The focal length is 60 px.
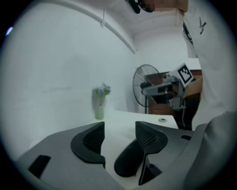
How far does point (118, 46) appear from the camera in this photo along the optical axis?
84.7cm

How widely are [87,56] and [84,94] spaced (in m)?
0.34

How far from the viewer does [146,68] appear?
3.013 feet

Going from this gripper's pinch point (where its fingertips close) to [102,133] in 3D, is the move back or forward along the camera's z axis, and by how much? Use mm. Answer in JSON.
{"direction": "back", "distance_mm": 30}

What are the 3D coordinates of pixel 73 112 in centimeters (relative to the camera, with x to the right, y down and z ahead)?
(-31.9, 12.0, 31.2)

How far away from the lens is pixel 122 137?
9.44 inches

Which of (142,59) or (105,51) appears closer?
(105,51)

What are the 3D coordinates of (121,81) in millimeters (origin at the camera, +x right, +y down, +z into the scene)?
(24, -198, 837)

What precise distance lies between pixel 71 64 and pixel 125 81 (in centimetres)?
79.6

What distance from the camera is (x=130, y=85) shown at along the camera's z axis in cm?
110.0

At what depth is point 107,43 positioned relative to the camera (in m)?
0.61

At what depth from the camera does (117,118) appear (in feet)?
1.46

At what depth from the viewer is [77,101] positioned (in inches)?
13.46

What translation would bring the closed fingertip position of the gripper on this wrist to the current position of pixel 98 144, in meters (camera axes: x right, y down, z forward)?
(-0.040, 0.022, -0.045)

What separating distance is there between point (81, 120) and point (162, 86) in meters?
0.51

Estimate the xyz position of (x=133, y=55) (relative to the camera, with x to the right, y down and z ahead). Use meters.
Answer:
(0.396, -1.198, 1.475)

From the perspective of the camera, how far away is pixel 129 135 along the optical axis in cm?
25.3

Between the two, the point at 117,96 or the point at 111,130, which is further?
the point at 117,96

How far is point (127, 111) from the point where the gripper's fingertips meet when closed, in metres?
0.85

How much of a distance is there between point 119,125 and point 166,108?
5.638 feet

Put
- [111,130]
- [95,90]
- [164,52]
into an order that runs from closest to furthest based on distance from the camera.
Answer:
[111,130] < [95,90] < [164,52]

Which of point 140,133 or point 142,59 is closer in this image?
point 140,133

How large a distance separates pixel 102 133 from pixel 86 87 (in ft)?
1.37

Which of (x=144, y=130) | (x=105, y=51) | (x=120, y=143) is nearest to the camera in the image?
(x=144, y=130)

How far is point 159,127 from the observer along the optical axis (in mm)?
54

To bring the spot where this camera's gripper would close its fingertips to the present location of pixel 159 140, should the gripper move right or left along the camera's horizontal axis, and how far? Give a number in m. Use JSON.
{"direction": "right", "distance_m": 0.030}

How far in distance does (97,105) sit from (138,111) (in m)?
1.19
